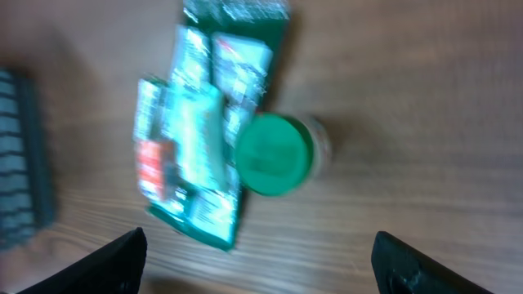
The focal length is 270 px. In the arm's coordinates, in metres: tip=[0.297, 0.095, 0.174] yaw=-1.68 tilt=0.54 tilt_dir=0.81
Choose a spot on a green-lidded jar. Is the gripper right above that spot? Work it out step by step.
Green-lidded jar: pixel (283, 145)
Where the gripper would land: (341, 163)
Offset right in the image ≈ -0.031 m
Offset up in the image ≈ 0.024 m
Image right, in the arm's axes = (cos(yaw), sin(yaw)) = (cos(-1.68), sin(-1.68)) = (-0.109, -0.994)
Image up, in the arm's axes = (-sin(yaw), cos(yaw)) = (0.994, -0.109)
Move = offset right × image right + offset up × image up = -0.031 × (-0.109, -0.994) + 0.024 × (0.994, -0.109) = (0.027, 0.028) m
Goal = tip + move = (0.297, 0.095) + (0.027, 0.028) = (0.324, 0.123) m
Length of the move = √(0.027² + 0.028²) = 0.039 m
Lined up (within 0.02 m)? 0.039 ≥ 0.02, so no
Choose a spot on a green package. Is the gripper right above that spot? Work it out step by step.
Green package: pixel (231, 33)
Where the gripper would land: (341, 163)
Offset right in the image ≈ -0.112 m
Offset up in the image ≈ 0.132 m
Image right, in the arm's axes = (cos(yaw), sin(yaw)) = (cos(-1.68), sin(-1.68)) = (-0.109, -0.994)
Image up, in the arm's axes = (-sin(yaw), cos(yaw)) = (0.994, -0.109)
Move = offset right × image right + offset up × image up = -0.112 × (-0.109, -0.994) + 0.132 × (0.994, -0.109) = (0.143, 0.097) m
Goal = tip + move = (0.297, 0.095) + (0.143, 0.097) = (0.440, 0.192) m
Length of the move = √(0.143² + 0.097²) = 0.173 m
Lined up (within 0.02 m)? 0.173 ≥ 0.02, so no
